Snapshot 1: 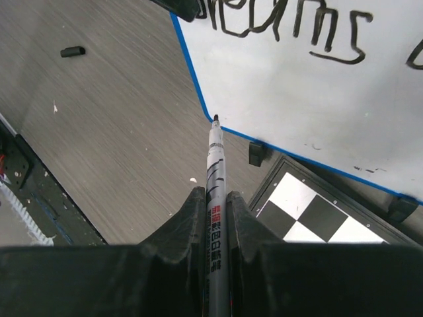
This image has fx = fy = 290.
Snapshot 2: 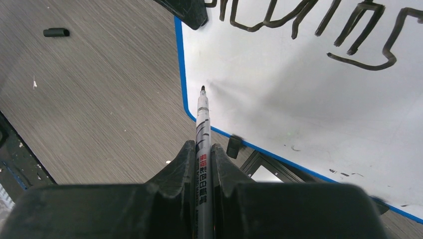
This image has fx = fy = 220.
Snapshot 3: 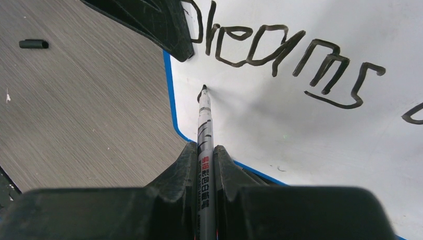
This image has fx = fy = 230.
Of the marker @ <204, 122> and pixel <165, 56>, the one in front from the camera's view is the marker @ <204, 122>.
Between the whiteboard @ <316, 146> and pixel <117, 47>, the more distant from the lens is pixel <117, 47>.
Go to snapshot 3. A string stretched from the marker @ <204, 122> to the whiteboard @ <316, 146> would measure 9cm.
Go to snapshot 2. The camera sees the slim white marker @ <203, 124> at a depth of 14cm.
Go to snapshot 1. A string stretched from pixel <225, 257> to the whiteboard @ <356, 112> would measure 15cm.
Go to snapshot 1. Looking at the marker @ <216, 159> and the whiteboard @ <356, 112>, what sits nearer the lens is the marker.
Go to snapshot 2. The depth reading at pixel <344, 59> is 12cm.
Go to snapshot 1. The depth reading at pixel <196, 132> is 35cm.
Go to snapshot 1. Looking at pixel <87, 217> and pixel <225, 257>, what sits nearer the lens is pixel <225, 257>.
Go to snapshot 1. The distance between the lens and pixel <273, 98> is 23cm.
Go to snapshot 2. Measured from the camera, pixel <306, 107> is 16cm away.
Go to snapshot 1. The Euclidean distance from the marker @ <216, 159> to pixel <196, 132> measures 21cm.
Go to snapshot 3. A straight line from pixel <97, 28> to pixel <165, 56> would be 20cm long.
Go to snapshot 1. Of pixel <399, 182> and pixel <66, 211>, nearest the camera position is pixel <399, 182>.
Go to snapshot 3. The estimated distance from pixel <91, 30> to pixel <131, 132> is 15cm.
